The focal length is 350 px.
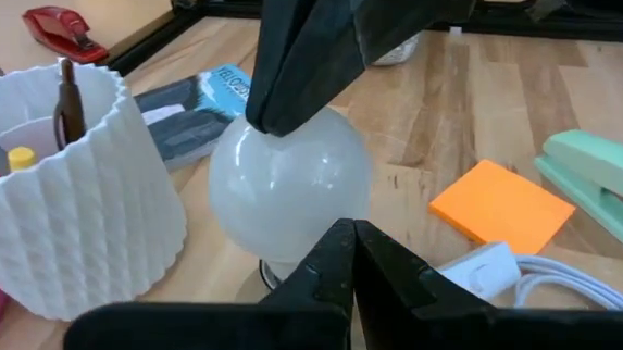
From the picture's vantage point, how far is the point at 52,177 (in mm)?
153

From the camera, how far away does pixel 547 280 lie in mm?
220

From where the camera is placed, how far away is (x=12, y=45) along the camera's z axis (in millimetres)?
559

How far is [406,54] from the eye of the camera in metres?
0.42

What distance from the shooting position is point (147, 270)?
0.720 feet

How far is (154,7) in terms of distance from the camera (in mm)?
647

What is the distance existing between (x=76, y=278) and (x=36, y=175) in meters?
0.07

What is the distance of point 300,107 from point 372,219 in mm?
188

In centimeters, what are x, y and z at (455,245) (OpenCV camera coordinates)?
(10.1, 4.9, 24.7)

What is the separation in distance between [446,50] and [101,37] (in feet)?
1.72

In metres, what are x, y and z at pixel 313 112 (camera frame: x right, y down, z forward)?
(0.001, -0.018, 0.100)

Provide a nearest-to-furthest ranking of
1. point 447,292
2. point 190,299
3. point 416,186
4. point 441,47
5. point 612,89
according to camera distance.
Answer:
point 447,292
point 190,299
point 416,186
point 612,89
point 441,47

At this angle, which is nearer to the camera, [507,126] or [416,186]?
[416,186]

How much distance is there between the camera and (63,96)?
0.19 meters

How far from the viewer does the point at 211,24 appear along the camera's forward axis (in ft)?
1.90

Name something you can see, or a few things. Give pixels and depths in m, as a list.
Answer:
- white ribbed cup (61, 192): 0.158 m

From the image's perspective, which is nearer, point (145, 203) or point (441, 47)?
point (145, 203)

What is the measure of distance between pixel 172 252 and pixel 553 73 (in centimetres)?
44.1
